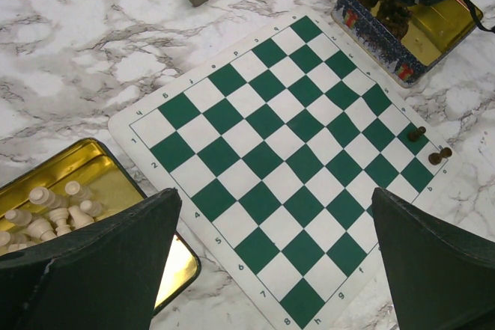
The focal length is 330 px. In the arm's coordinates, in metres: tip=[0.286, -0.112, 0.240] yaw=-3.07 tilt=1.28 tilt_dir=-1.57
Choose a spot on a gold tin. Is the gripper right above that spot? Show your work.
Gold tin: at (85, 163)
Where the gripper would land: (239, 251)
Error right in the image: about -0.166 m
Error up in the image: about 0.084 m
Image right, in the arm's axes = (cos(yaw), sin(yaw)) = (cos(-3.07), sin(-3.07)) = (-0.997, -0.072)
Image up, in the arm's axes = (-sin(yaw), cos(yaw)) = (0.072, -0.997)
Move = error right * image right + error up * image up = -0.166 * (-0.997, -0.072) + 0.084 * (0.072, -0.997) = (0.172, -0.072) m
New position = tip + move = (0.286, -0.112) + (0.172, -0.072) = (0.458, -0.184) m
Distance to move = sqrt(0.172^2 + (-0.072)^2) = 0.186 m
Lined up (within 0.02 m)? 0.186 >= 0.02, so no
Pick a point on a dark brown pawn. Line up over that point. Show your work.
Dark brown pawn: at (436, 157)
Where the gripper would land: (239, 251)
Error right in the image: about 0.256 m
Error up in the image: about 0.124 m
Image right, in the arm's axes = (cos(yaw), sin(yaw)) = (cos(-3.07), sin(-3.07)) = (-0.997, -0.072)
Image up, in the arm's axes = (-sin(yaw), cos(yaw)) = (0.072, -0.997)
Move = error right * image right + error up * image up = 0.256 * (-0.997, -0.072) + 0.124 * (0.072, -0.997) = (-0.246, -0.142) m
New position = tip + move = (0.286, -0.112) + (-0.246, -0.142) = (0.040, -0.254) m
Distance to move = sqrt((-0.246)^2 + (-0.142)^2) = 0.284 m
Lined up before moving (within 0.02 m)? 0.284 >= 0.02, so no
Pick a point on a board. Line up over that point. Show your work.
Board: at (270, 133)
Where the gripper would land: (239, 251)
Error right in the image: about 0.031 m
Error up in the image: about 0.142 m
Image right, in the arm's axes = (cos(yaw), sin(yaw)) = (cos(-3.07), sin(-3.07)) = (-0.997, -0.072)
Image up, in the arm's axes = (-sin(yaw), cos(yaw)) = (0.072, -0.997)
Move = error right * image right + error up * image up = 0.031 * (-0.997, -0.072) + 0.142 * (0.072, -0.997) = (-0.021, -0.144) m
New position = tip + move = (0.286, -0.112) + (-0.021, -0.144) = (0.265, -0.256) m
Distance to move = sqrt((-0.021)^2 + (-0.144)^2) = 0.146 m
Lined up before moving (within 0.02 m)? 0.146 >= 0.02, so no
